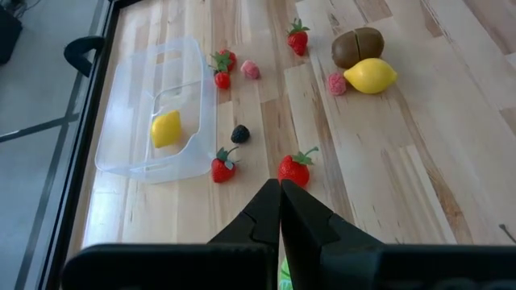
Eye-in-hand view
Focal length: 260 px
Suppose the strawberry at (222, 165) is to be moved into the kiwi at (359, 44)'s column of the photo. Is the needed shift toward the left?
no
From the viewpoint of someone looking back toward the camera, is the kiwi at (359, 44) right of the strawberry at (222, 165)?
no
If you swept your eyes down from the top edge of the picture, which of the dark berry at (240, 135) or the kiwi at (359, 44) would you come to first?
the kiwi
